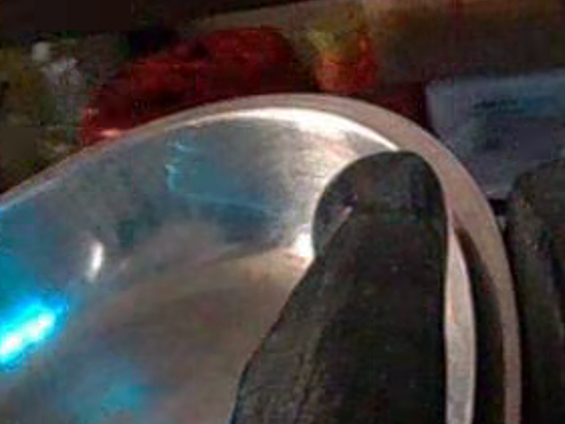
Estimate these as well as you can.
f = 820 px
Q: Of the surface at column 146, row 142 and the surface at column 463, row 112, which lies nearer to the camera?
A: The surface at column 146, row 142
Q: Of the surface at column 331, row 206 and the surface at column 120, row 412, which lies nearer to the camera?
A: The surface at column 331, row 206
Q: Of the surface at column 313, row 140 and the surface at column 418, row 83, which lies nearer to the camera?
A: The surface at column 313, row 140
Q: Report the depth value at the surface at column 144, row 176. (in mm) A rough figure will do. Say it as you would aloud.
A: One hundred ninety-two millimetres
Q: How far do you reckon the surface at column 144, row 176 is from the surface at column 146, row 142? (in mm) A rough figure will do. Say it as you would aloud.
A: Nine millimetres
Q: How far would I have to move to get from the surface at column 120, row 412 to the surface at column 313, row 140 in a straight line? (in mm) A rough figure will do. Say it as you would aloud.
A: Seventy-three millimetres
